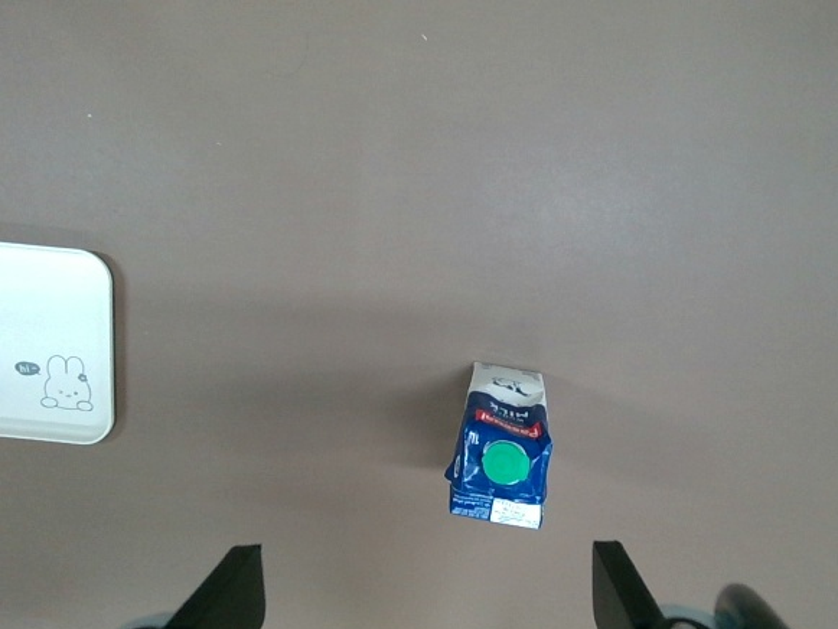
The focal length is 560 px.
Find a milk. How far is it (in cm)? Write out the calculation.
Position in the image: (501, 462)
Edges: (458, 438), (551, 452)
Span in pixels = √((551 − 458)² + (452 − 438)²) = 94 px
Physical span ≈ 7.2 cm
Distance = focal length × physical span / span in pixels = 560 × 7.2 / 94 = 42.9 cm
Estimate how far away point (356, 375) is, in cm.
61.8
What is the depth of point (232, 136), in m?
0.578
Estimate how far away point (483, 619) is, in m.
0.665
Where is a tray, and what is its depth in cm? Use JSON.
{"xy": [51, 348], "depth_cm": 62.0}
